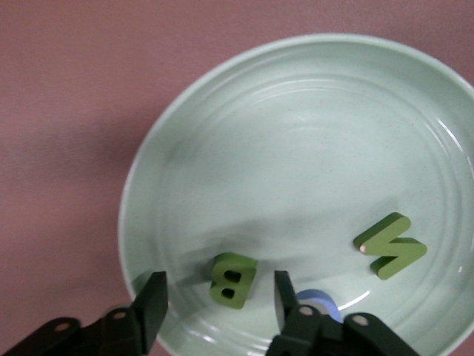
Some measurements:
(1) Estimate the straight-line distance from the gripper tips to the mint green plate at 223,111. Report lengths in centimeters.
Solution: The gap is 9.6cm.
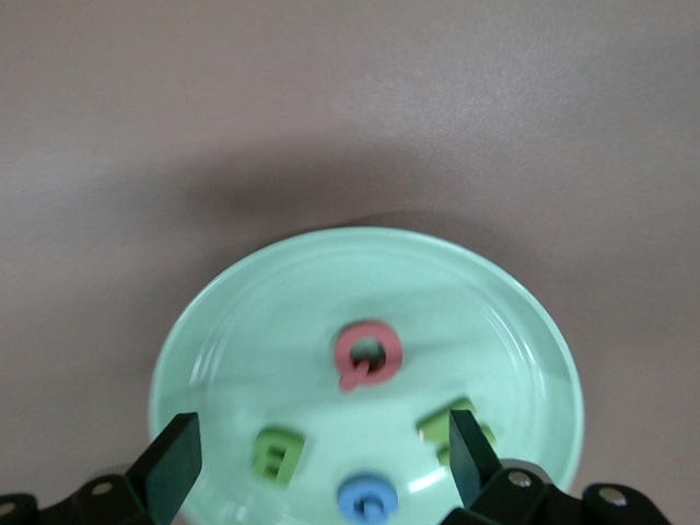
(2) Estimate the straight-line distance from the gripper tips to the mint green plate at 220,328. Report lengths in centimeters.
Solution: The gap is 7.1cm.
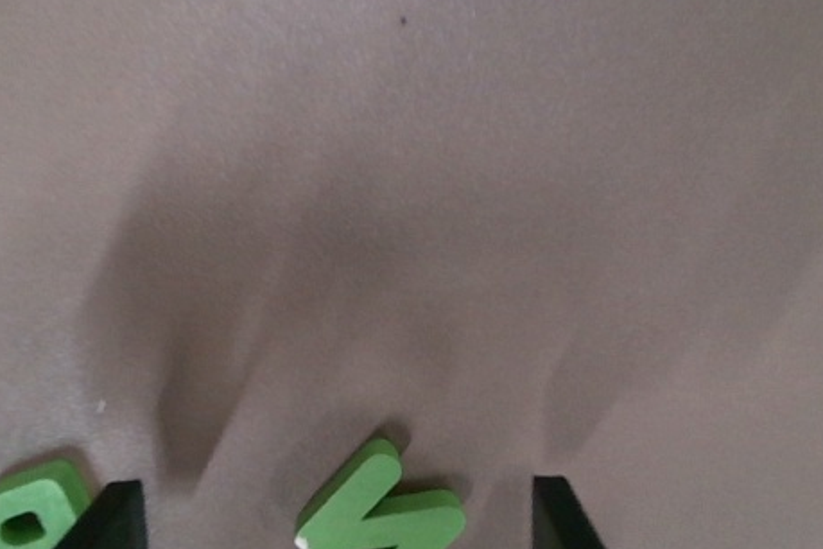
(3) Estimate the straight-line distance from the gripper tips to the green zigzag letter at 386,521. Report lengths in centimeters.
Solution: The gap is 1.3cm.
